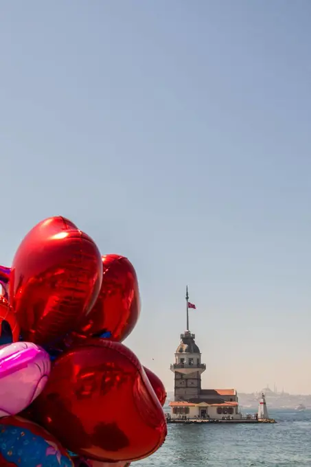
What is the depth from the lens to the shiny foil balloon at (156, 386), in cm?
617.6
